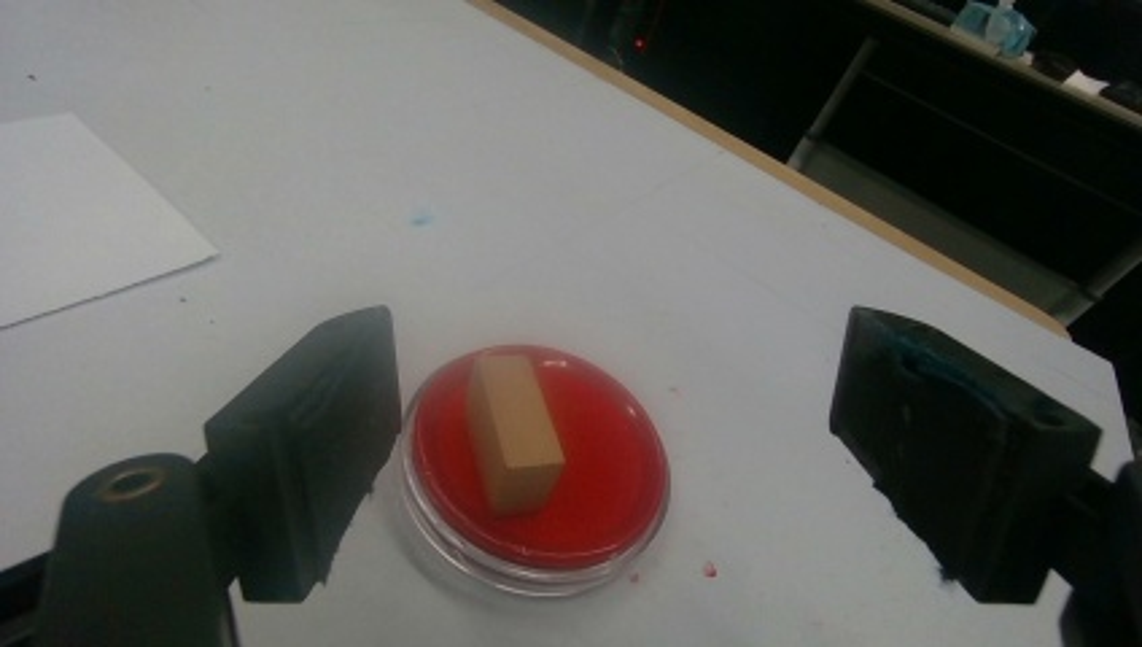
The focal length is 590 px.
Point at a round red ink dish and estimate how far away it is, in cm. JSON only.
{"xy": [545, 553], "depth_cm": 14.5}
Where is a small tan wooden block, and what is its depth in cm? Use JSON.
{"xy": [513, 432], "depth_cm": 14.1}
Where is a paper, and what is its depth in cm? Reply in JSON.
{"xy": [98, 235], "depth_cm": 19.4}
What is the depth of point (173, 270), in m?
0.194
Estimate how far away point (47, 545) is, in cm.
12.4
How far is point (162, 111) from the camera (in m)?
0.257
